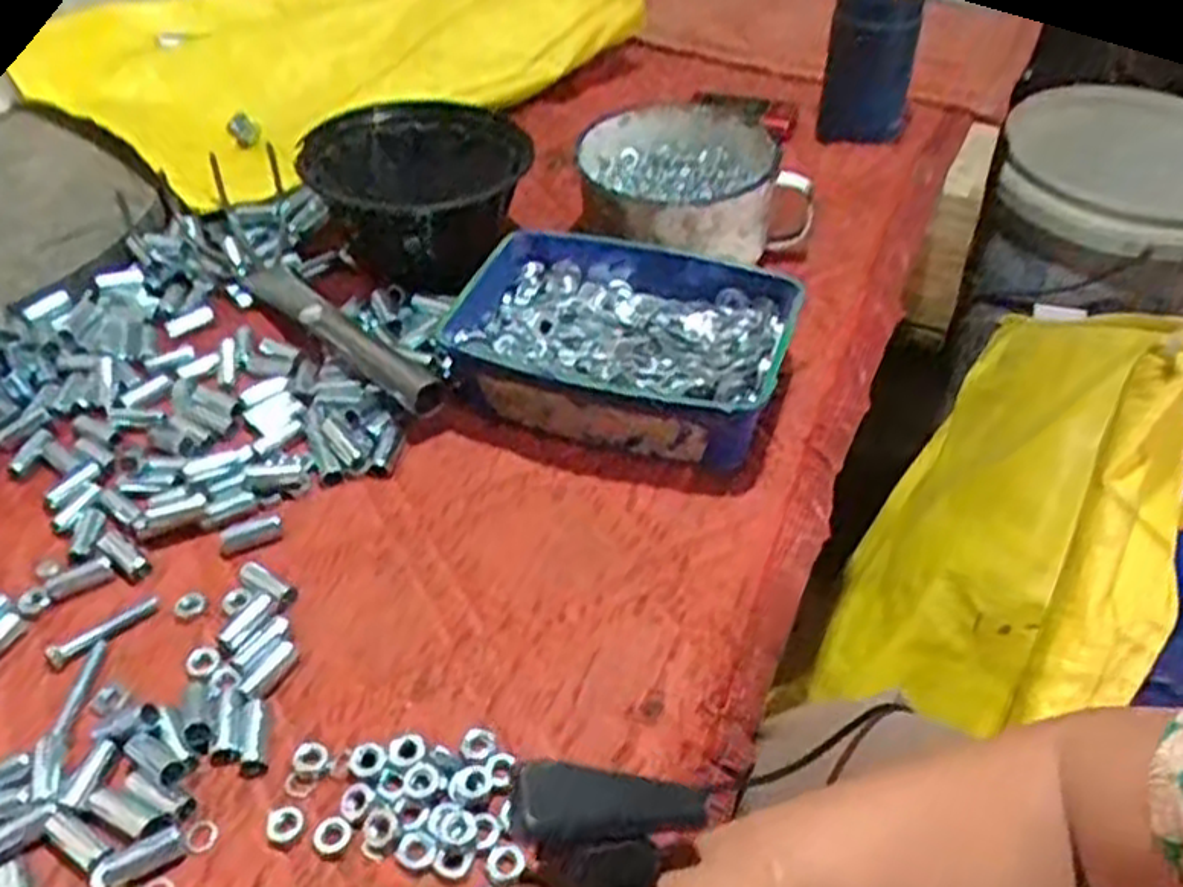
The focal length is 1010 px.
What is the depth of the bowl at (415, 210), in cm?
73.5
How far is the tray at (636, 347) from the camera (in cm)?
65.1
